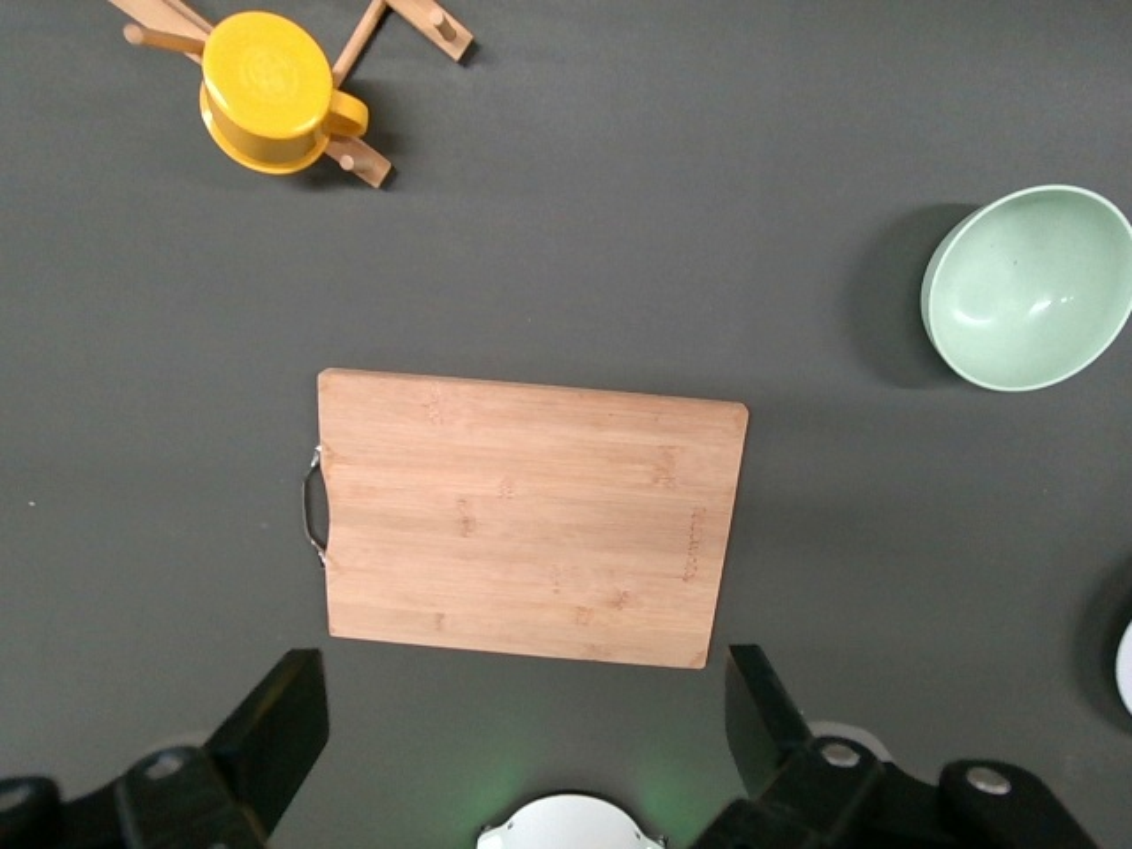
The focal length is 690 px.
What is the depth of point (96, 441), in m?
0.559
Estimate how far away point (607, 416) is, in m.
0.526
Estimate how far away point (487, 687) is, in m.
0.621
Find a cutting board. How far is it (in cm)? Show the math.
Location: (520, 520)
Edges: (330, 503), (728, 536)
Apparent span = sqrt((728 - 330)^2 + (536 - 503)^2) = 399 px
Actual span: about 32.5 cm
Distance = focal length * actual span / apparent span = 690 * 32.5 / 399 = 56.2 cm
